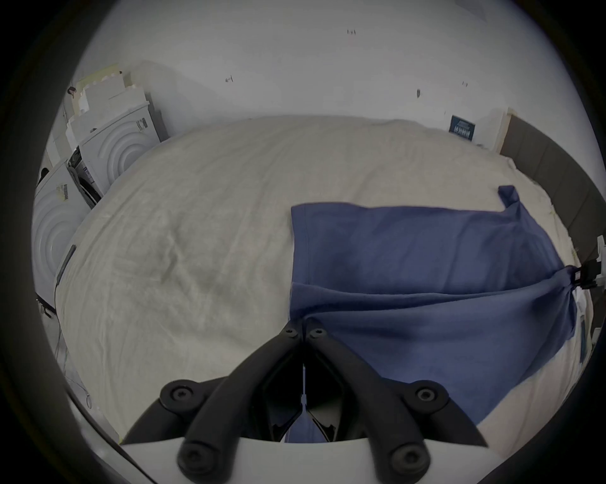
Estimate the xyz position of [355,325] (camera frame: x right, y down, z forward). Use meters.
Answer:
(0.045, 0.072, 0.140)

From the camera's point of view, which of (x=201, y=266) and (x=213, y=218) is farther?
(x=213, y=218)

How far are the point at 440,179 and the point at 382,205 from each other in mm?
198

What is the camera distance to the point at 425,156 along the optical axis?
0.358 m

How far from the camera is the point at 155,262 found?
0.201 meters

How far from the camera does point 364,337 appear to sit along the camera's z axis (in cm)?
13.8

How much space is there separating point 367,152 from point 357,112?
584 millimetres

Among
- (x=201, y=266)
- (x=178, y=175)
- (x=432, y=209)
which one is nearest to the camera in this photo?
(x=201, y=266)

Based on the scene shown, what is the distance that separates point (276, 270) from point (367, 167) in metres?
0.262

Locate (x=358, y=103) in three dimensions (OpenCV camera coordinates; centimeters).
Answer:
(27.1, -68.7, 67.9)

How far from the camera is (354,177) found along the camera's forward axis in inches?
11.29

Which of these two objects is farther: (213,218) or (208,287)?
(213,218)

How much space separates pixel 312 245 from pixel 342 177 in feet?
0.510

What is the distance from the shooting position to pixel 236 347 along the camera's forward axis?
13.7 centimetres

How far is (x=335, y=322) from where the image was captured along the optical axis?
141 mm

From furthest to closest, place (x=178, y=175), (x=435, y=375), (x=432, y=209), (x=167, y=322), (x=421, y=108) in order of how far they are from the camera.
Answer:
1. (x=421, y=108)
2. (x=178, y=175)
3. (x=432, y=209)
4. (x=167, y=322)
5. (x=435, y=375)

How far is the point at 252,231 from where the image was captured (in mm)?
222

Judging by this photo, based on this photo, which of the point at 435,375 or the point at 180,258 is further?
the point at 180,258

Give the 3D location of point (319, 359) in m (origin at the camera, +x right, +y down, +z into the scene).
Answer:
(0.007, 0.055, 0.072)

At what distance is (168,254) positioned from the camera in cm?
20.9

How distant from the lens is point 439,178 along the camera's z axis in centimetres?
29.0

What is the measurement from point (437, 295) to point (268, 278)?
17.9 centimetres

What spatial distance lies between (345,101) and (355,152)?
23.60 inches
